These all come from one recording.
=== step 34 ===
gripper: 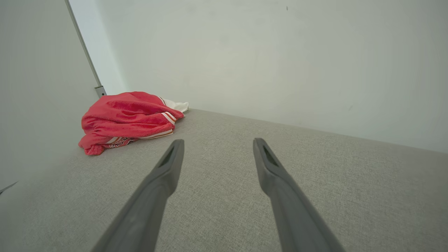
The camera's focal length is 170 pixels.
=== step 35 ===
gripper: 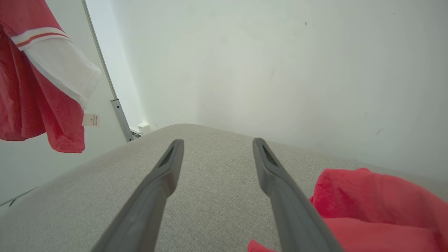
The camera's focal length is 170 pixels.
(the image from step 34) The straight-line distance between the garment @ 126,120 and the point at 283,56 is 44.6 cm.
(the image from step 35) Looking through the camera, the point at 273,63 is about 49.0 cm away.
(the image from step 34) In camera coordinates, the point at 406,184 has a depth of 19.8 cm.
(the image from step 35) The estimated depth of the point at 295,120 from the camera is 51.1 cm.
